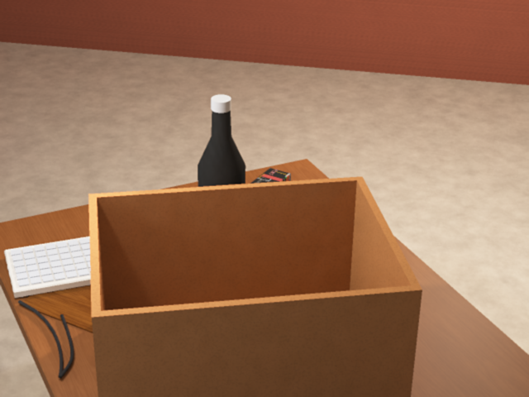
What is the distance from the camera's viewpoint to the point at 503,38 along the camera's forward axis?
391.7cm

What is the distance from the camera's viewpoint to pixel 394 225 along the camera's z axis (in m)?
3.020

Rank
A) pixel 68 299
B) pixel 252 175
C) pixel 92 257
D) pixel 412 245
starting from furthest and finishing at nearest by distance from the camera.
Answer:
pixel 412 245
pixel 252 175
pixel 68 299
pixel 92 257

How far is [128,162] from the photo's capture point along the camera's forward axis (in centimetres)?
335.5

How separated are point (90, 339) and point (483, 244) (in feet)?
5.534

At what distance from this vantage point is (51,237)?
1.757 m

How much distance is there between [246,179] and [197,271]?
0.467m

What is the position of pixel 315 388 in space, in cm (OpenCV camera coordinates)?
(6.5, 24.1, 128.5)

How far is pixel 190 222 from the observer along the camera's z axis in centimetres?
147.3

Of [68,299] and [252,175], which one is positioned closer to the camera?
[68,299]

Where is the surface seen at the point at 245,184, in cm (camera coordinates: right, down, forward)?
(-2.7, -2.0, 146.7)

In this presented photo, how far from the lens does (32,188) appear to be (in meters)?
3.186

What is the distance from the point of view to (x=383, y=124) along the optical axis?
143.56 inches

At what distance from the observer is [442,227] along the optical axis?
3.012 meters

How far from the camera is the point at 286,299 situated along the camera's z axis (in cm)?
121.4

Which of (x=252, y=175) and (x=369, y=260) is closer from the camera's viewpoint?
(x=369, y=260)

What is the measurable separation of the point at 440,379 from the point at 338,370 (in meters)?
0.226

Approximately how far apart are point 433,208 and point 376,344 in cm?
189.5

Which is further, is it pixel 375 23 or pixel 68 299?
pixel 375 23

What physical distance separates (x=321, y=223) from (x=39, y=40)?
120.15 inches

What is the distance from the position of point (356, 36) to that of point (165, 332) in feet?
9.744

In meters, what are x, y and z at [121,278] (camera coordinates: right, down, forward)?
(-0.213, 0.118, 1.500)

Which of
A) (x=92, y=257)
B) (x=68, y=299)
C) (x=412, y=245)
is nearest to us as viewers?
(x=92, y=257)
